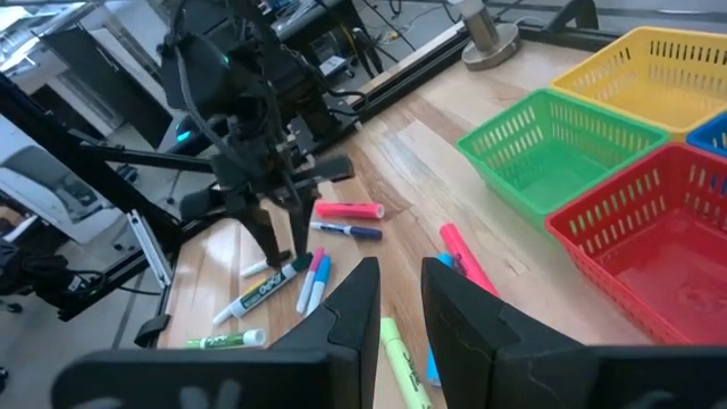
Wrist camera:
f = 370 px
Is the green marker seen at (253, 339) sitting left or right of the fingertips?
left
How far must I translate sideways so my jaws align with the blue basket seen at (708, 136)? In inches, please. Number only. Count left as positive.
-9.2
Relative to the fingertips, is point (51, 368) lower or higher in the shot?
lower
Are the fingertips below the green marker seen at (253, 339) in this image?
no
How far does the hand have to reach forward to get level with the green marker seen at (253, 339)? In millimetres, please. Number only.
229
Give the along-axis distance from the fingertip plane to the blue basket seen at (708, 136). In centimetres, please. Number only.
16.6
